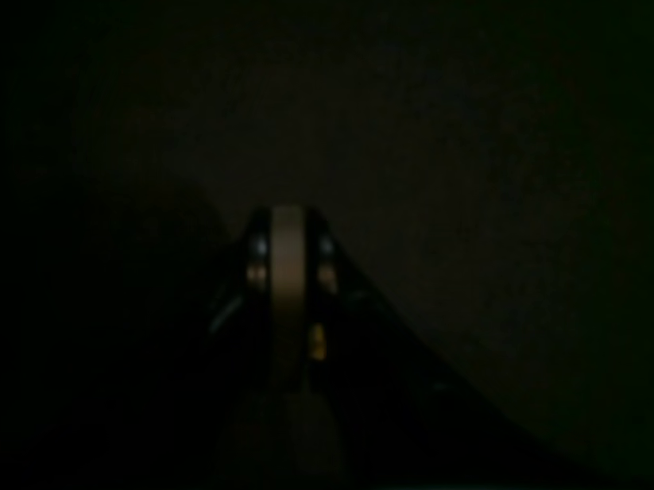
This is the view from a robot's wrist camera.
### Give the 3D distance separating the surface at (x=234, y=84) and the surface at (x=574, y=272). I need it in m. Digits only.
0.125

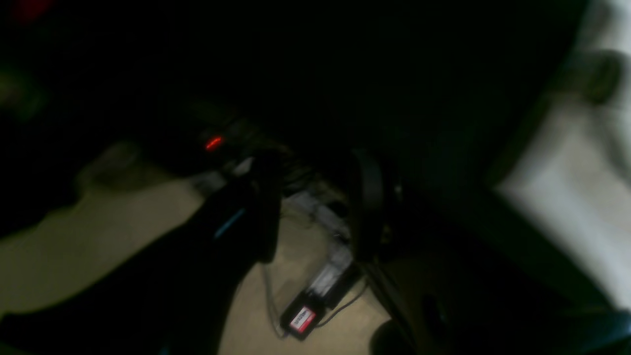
### Give the 3D distance separating the surface at (x=616, y=28) and the surface at (x=544, y=153). I need it in m. Digits only.
0.077

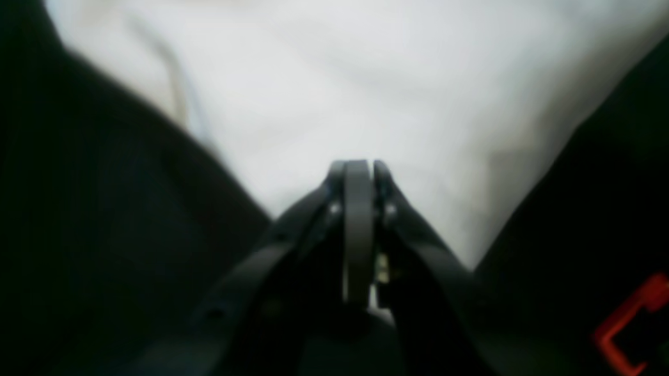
### Give the 3D distance separating the surface at (x=532, y=129) and the surface at (x=98, y=199). I need it in m. Digits only.
0.225

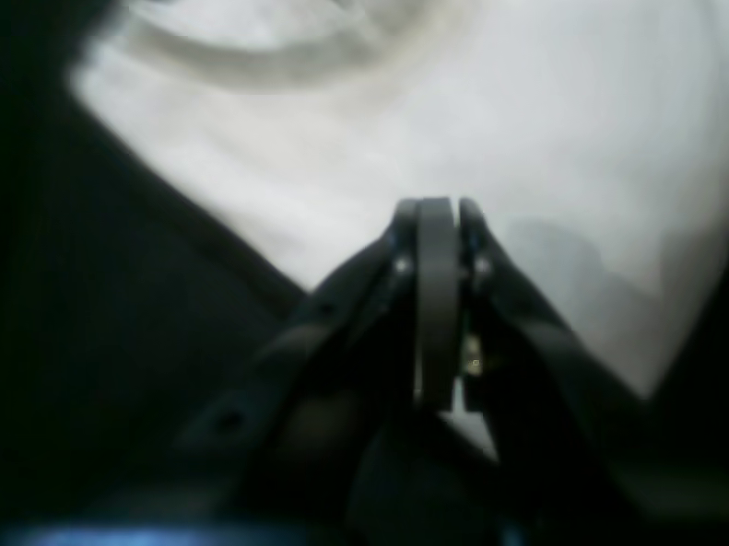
### Give the 3D distance separating the surface at (x=501, y=232) and the surface at (x=468, y=521). I need it in m. Digits only.
0.109

